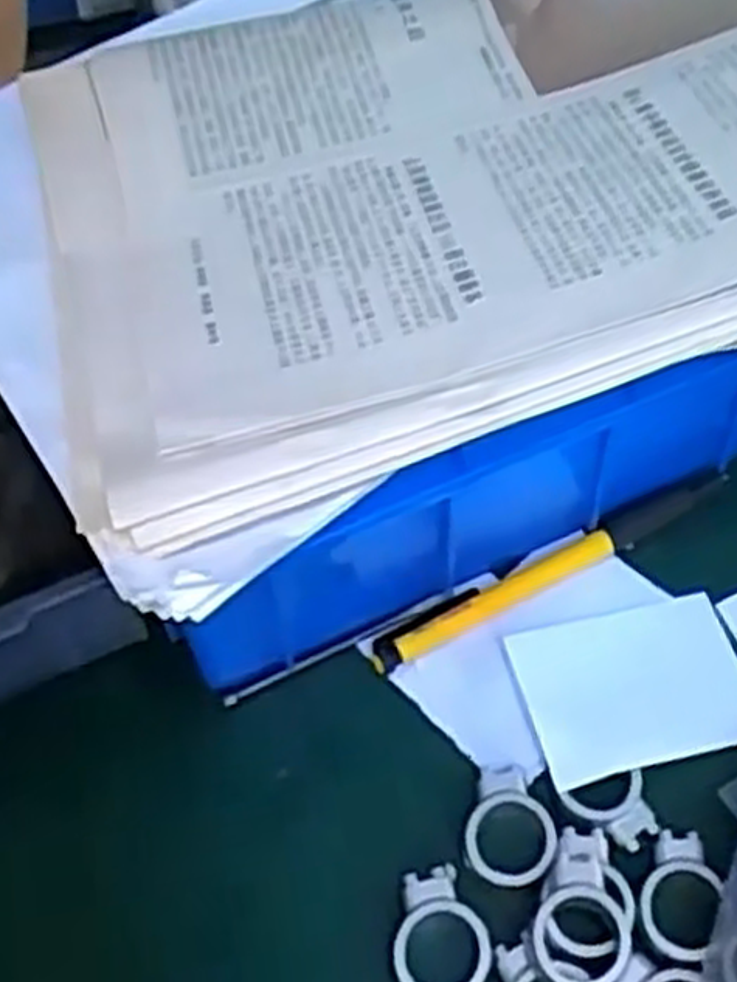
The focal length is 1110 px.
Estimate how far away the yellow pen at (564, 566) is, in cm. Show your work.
Opposite edges: (372, 662), (725, 478)
Physical size across the view ≈ 13.4 cm
Size in the image = √((725 − 372)² + (662 − 478)²) = 398 px
Depth = focal length × physical size / size in the image = 1110 × 13.4 / 398 = 37.4 cm
